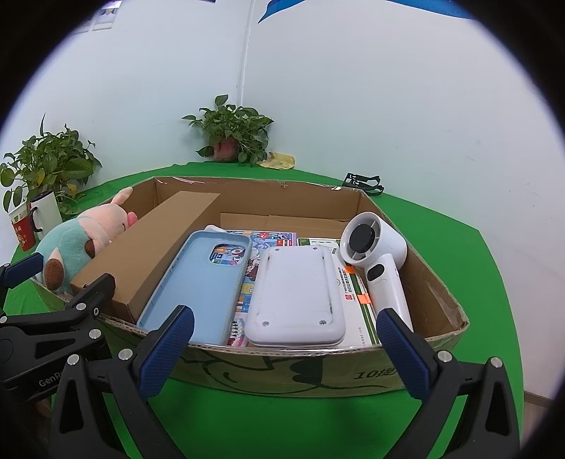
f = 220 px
[request] What is the distance between the surface at (322, 121) and the surface at (315, 163), measured point to point, in inches?
[reply] About 7.6 inches
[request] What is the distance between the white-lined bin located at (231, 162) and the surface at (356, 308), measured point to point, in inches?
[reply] This photo doesn't show any white-lined bin.
[request] How far back from the lens is the open cardboard box located at (441, 293), in inches?
[reply] About 5.4 inches
[request] What's the camera's distance to the long brown carton, in inches?
[reply] About 7.3 inches
[request] Can the camera see the white handheld fan right now? (Y/N)
[reply] Y
